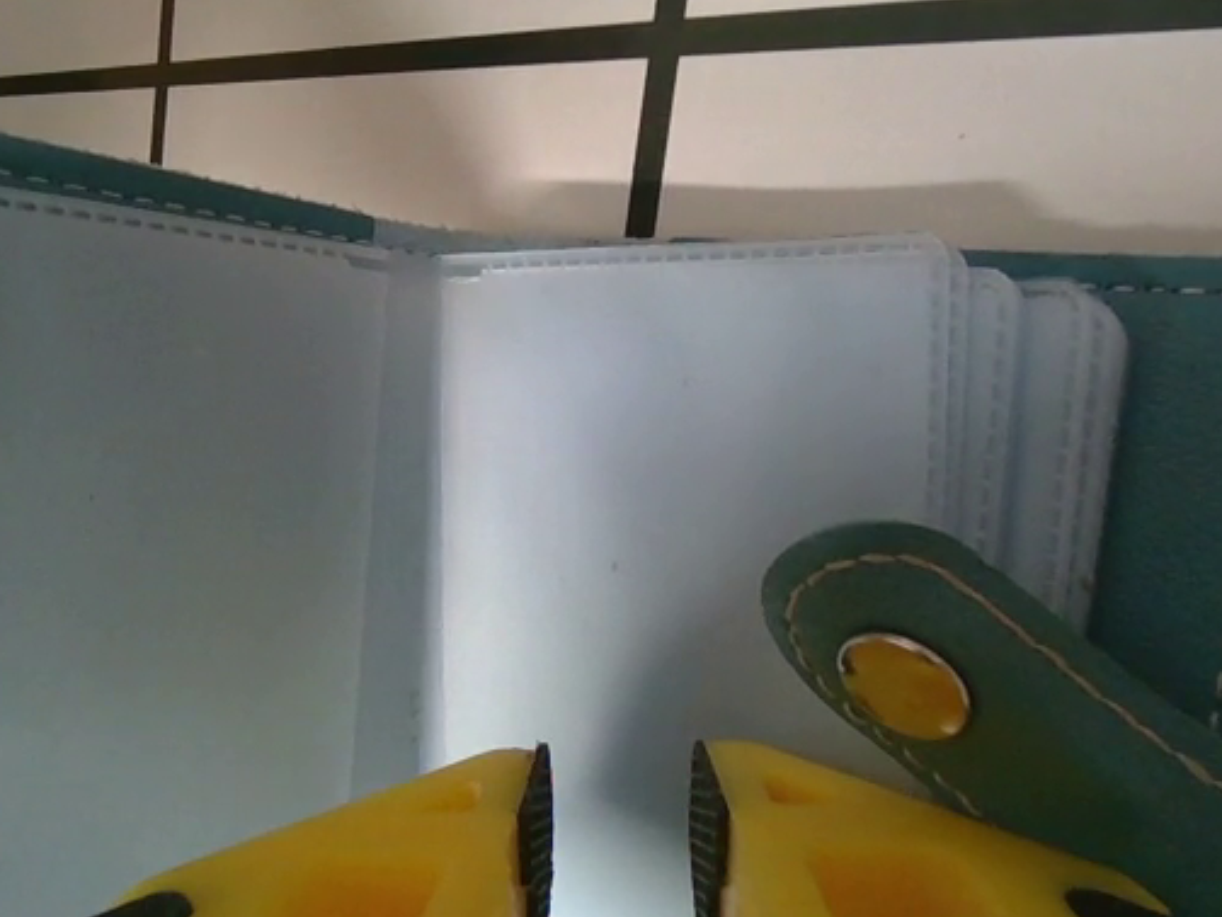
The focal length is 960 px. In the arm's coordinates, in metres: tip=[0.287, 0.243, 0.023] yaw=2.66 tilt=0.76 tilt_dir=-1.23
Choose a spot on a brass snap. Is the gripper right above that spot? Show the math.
Brass snap: pixel (908, 682)
Going straight down, the gripper lands at: (656, 781)
Offset right in the image: about 0.031 m
Offset up in the image: about 0.016 m
Image right, in the arm's axes = (cos(yaw), sin(yaw)) = (cos(2.66), sin(2.66)) = (-0.886, 0.463)
Image up, in the arm's axes = (-sin(yaw), cos(yaw)) = (-0.463, -0.886)
Move = offset right * image right + offset up * image up = 0.031 * (-0.886, 0.463) + 0.016 * (-0.463, -0.886) = (-0.035, 0.000) m
Target = tip + move = (0.287, 0.243) + (-0.035, 0.000) = (0.252, 0.243) m
Distance to move = sqrt((-0.035)^2 + 0.000^2) = 0.035 m
Lined up (within 0.02 m)? 0.035 >= 0.02, so no
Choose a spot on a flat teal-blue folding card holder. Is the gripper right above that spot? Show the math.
Flat teal-blue folding card holder: pixel (651, 532)
Going straight down, the gripper lands at: (656, 781)
Offset right in the image: about 0.001 m
Offset up in the image: about 0.026 m
Image right, in the arm's axes = (cos(yaw), sin(yaw)) = (cos(2.66), sin(2.66)) = (-0.886, 0.463)
Image up, in the arm's axes = (-sin(yaw), cos(yaw)) = (-0.463, -0.886)
Move = offset right * image right + offset up * image up = 0.001 * (-0.886, 0.463) + 0.026 * (-0.463, -0.886) = (-0.013, -0.023) m
Target = tip + move = (0.287, 0.243) + (-0.013, -0.023) = (0.274, 0.220) m
Distance to move = sqrt((-0.013)^2 + (-0.023)^2) = 0.026 m
Lined up (within 0.02 m)? 0.026 >= 0.02, so no
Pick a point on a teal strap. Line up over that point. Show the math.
Teal strap: pixel (1041, 762)
Going straight down, the gripper lands at: (656, 781)
Offset right in the image: about 0.039 m
Offset up in the image: about 0.011 m
Image right, in the arm's axes = (cos(yaw), sin(yaw)) = (cos(2.66), sin(2.66)) = (-0.886, 0.463)
Image up, in the arm's axes = (-sin(yaw), cos(yaw)) = (-0.463, -0.886)
Move = offset right * image right + offset up * image up = 0.039 * (-0.886, 0.463) + 0.011 * (-0.463, -0.886) = (-0.040, 0.008) m
Target = tip + move = (0.287, 0.243) + (-0.040, 0.008) = (0.247, 0.251) m
Distance to move = sqrt((-0.040)^2 + 0.008^2) = 0.041 m
Lined up to begin with (within 0.02 m)? 0.041 >= 0.02, so no
